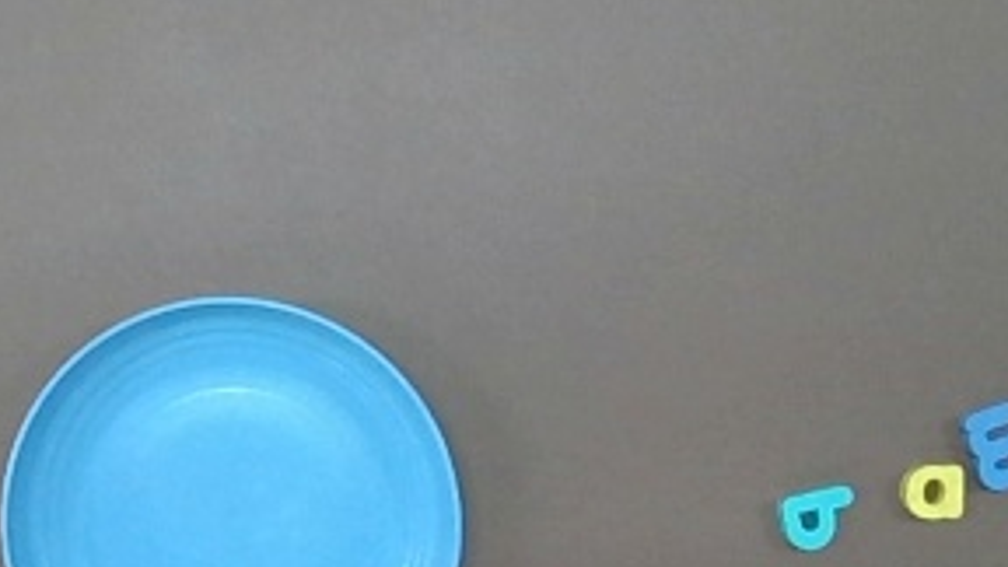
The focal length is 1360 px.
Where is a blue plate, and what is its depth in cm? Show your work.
Position in the image: (232, 526)
Edge pixels: (1, 526), (463, 526)
Size in pixels = 463 - 1 = 462 px
True size ≈ 19.7 cm
Depth = focal length × true size / size in pixels = 1360 × 19.7 / 462 = 58.0 cm
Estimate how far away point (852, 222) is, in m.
0.586
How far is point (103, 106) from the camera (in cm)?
59.0
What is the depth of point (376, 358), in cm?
56.8
